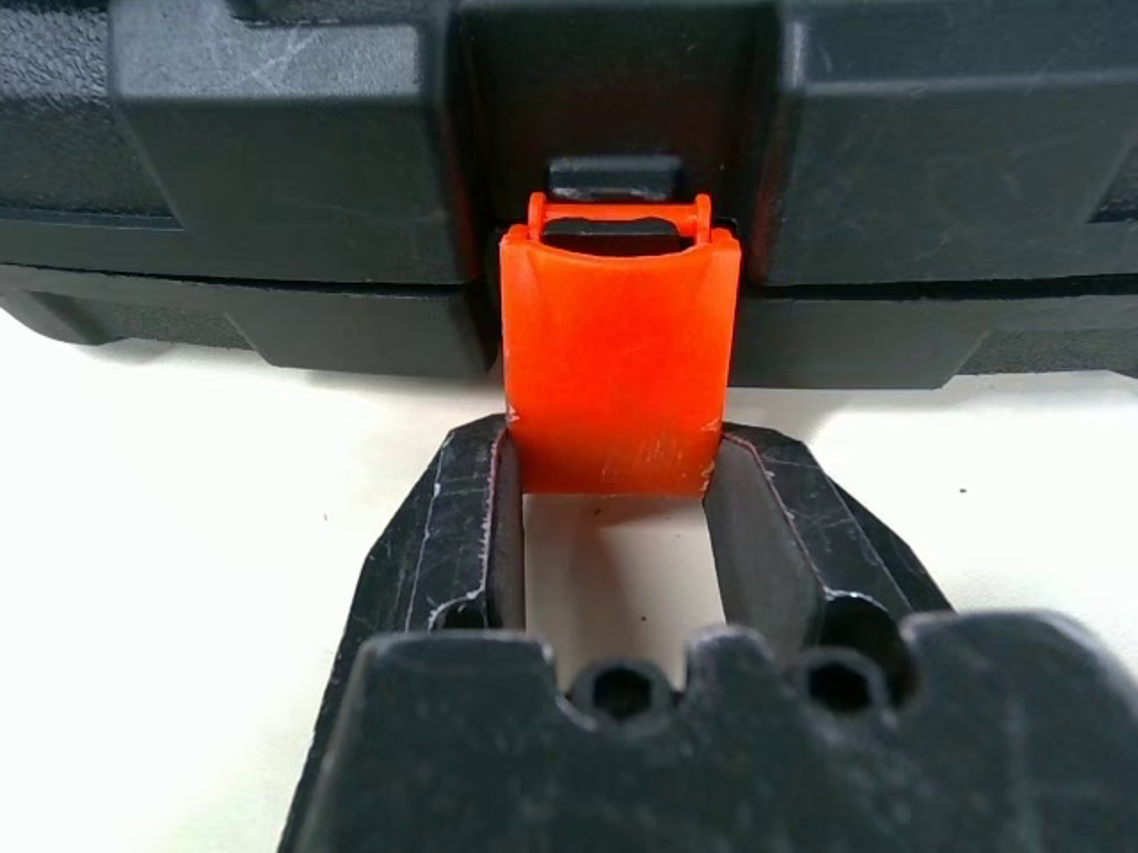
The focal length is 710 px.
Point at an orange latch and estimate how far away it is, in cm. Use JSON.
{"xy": [614, 342], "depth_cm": 8.5}
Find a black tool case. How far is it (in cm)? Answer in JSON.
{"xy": [290, 178], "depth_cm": 7.4}
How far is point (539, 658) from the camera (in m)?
0.058
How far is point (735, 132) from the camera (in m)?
0.077
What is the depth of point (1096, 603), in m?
0.108
